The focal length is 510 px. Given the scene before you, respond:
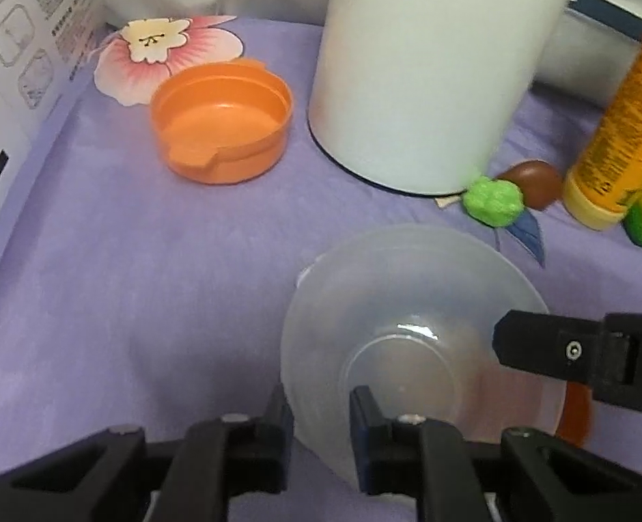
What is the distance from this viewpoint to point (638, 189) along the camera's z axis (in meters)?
0.304

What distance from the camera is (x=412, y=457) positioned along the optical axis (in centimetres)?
9.7

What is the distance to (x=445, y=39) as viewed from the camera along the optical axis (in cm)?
24.7

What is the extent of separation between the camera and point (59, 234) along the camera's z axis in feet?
0.869

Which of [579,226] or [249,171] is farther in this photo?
[579,226]

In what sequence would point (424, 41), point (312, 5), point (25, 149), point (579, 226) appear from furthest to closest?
point (312, 5), point (579, 226), point (25, 149), point (424, 41)

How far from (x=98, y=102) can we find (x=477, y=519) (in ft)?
1.163

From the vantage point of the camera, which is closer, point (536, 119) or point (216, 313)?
point (216, 313)

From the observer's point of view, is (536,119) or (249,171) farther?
(536,119)

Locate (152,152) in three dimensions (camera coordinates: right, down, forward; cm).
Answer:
(-11.0, -7.1, 31.5)

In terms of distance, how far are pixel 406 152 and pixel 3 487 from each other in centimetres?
28.4

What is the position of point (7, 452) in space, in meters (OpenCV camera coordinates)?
(-0.148, 0.089, 0.193)

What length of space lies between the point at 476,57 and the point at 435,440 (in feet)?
0.748

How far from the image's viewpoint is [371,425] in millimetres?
108

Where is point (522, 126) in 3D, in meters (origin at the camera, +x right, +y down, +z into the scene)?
(0.170, -0.114, 0.394)

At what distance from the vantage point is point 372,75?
11.01 inches

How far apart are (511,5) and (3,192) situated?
0.320m

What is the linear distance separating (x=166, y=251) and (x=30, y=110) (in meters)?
0.160

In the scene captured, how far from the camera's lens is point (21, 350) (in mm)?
223

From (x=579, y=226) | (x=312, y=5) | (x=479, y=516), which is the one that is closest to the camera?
(x=479, y=516)

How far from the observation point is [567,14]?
1.128 feet

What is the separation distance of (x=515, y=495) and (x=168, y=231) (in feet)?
0.801

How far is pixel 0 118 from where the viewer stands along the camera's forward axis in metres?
0.277
